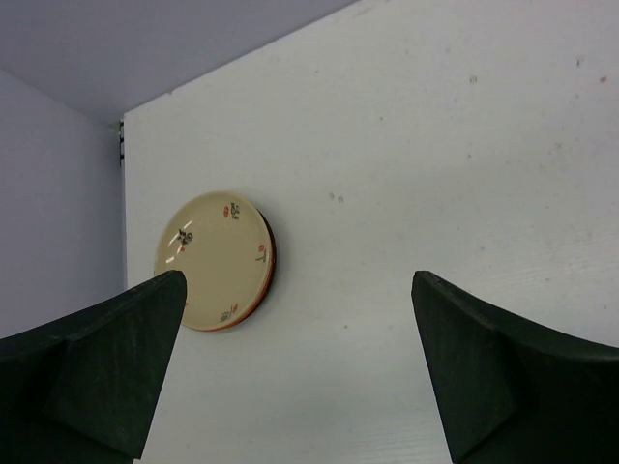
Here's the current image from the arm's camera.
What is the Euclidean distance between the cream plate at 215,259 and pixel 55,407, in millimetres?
358 mm
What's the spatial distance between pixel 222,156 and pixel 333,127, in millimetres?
148 mm
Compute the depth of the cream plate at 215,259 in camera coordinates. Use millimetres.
429 mm
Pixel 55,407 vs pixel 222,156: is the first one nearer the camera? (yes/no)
yes
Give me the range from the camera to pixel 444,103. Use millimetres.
381 mm
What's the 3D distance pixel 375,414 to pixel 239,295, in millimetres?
180 mm
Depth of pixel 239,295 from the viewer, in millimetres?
406 mm
